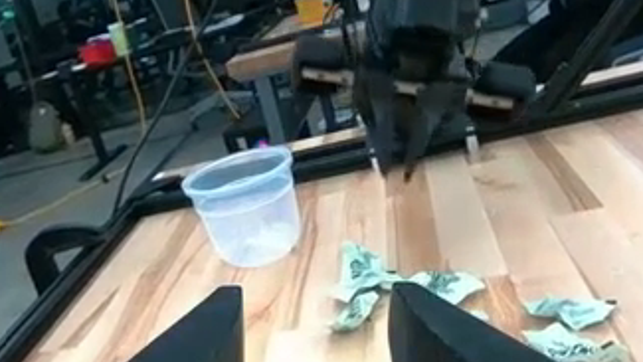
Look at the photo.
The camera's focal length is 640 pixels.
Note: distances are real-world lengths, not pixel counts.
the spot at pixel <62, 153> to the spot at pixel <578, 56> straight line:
4664mm
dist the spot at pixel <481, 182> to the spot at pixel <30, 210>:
3543mm
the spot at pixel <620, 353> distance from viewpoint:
365mm
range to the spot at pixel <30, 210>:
3642mm
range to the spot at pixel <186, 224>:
743mm
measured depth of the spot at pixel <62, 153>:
4789mm
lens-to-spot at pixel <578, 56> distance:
719mm
